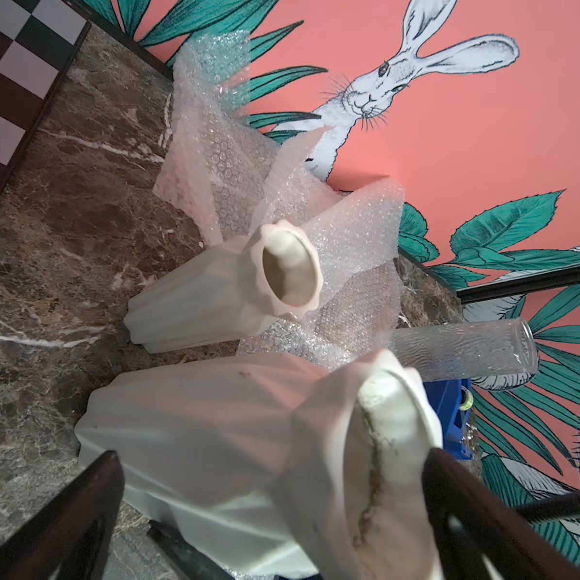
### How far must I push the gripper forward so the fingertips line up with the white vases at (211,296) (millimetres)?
102mm

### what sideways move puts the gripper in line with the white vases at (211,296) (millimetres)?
34mm to the left

